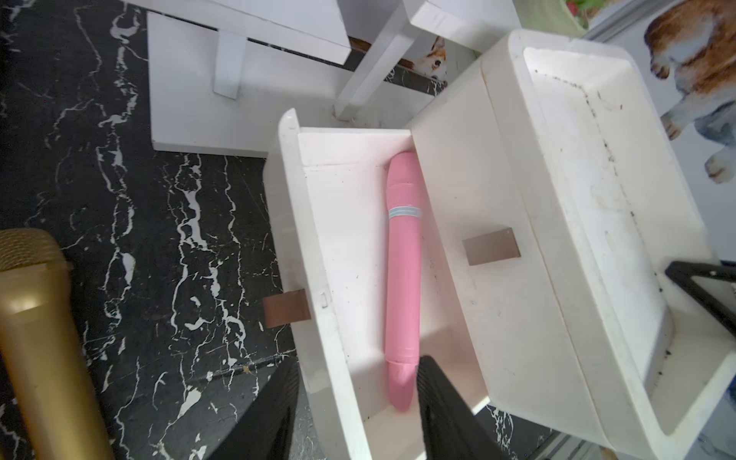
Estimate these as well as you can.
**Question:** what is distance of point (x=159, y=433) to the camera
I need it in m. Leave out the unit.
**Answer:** 0.221

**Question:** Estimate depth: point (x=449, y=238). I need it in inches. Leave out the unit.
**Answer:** 8.9

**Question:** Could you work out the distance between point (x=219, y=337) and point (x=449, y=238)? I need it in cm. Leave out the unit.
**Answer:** 24.2

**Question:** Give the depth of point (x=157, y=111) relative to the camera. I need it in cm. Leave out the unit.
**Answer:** 26.5

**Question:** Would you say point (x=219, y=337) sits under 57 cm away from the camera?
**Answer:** Yes

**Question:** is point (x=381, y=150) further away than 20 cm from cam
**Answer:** Yes

